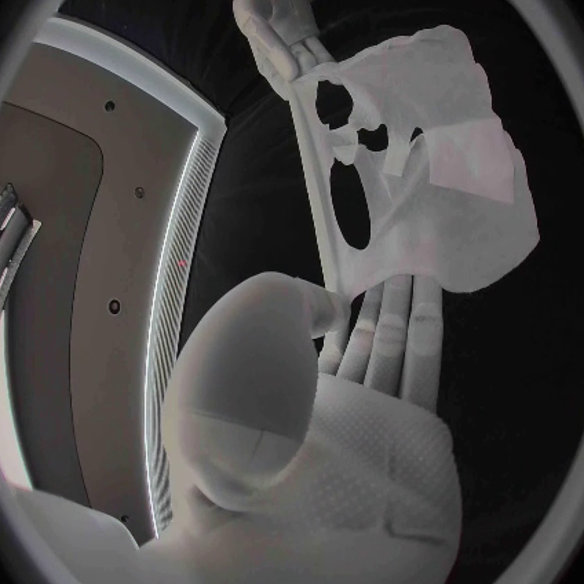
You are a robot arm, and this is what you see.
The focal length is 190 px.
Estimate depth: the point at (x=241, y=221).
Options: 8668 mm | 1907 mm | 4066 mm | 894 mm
894 mm
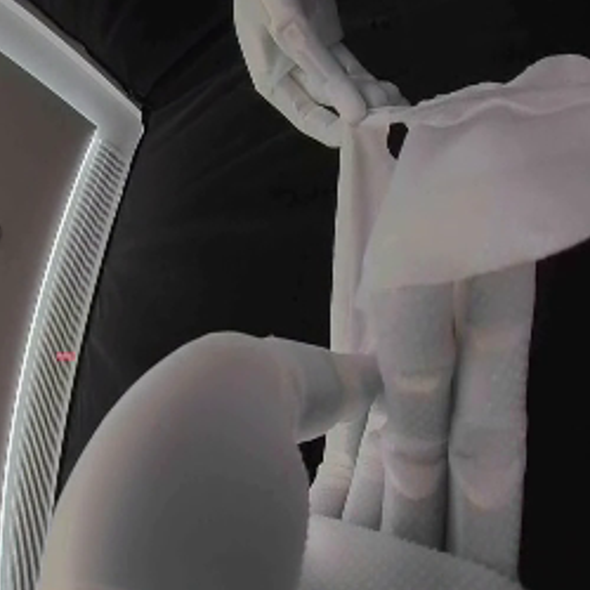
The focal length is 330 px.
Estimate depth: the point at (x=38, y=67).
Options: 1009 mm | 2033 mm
1009 mm
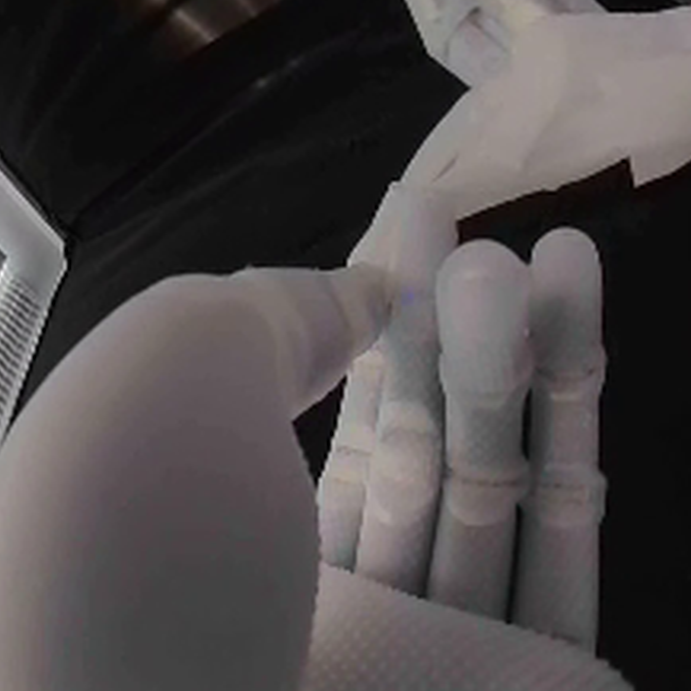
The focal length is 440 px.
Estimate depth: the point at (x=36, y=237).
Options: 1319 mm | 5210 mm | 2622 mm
1319 mm
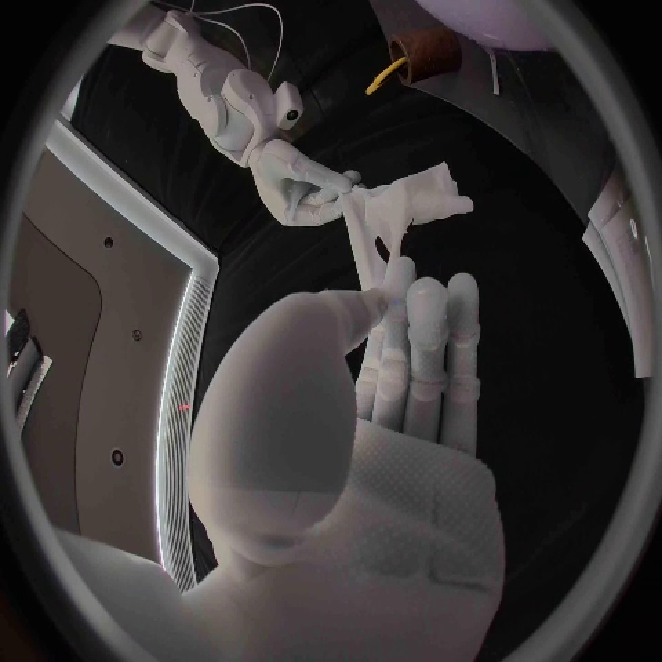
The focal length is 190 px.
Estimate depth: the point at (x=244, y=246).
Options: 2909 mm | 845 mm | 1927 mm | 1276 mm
1276 mm
